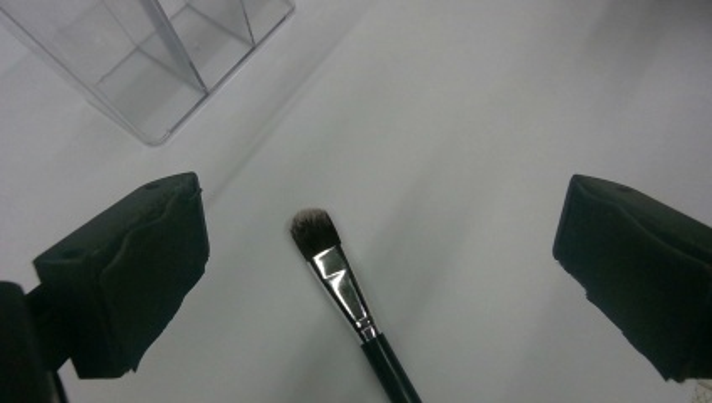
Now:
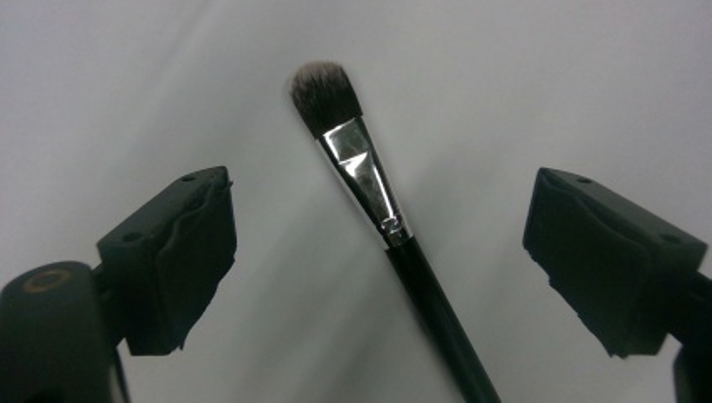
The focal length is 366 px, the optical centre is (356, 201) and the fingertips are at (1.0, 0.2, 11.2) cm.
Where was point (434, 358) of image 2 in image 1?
out of view
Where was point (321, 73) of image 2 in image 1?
[311, 215]
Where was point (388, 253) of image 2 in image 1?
[362, 347]
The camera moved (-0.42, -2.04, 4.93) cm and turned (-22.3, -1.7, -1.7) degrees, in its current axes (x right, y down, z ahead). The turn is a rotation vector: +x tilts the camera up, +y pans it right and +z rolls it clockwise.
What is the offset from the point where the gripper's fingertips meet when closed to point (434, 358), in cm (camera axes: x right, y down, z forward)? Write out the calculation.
Same point in image 1: out of view, so can't triangulate
Depth ≈ 14.0 cm
Right of the camera = (x - centre x) × depth / focal length = (434 - 356) × 14.0 / 366 = 3.0 cm
Down from the camera = (y - centre y) × depth / focal length = (358 - 201) × 14.0 / 366 = 6.0 cm
From the fingertips = (right, down, depth) - fingertips = (3.0, 6.0, 14.0) - (1.0, 0.2, 11.2) = (2.0, 5.8, 2.8) cm
If I closed now, would that point be between the fingertips? no
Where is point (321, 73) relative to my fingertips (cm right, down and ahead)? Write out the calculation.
Same point in image 1: (311, 215)
Lens distortion: small
With the camera's turn undone = (311, 215) rotated by (22.3, 1.7, 1.7) degrees = (321, 66)
Disparity in y = 66 - 73 = -7 px, too small to triangulate
Depth ≈ 13.2 cm
Right of the camera = (x - centre x) × depth / focal length = (321 - 356) × 13.2 / 366 = -1.3 cm
Down from the camera = (y - centre y) × depth / focal length = (73 - 201) × 13.2 / 366 = -4.6 cm
From the fingertips = (right, down, depth) - fingertips = (-1.3, -4.6, 13.2) - (1.0, 0.2, 11.2) = (-2.3, -4.8, 2.0) cm
If I closed now, would that point be between the fingertips? no
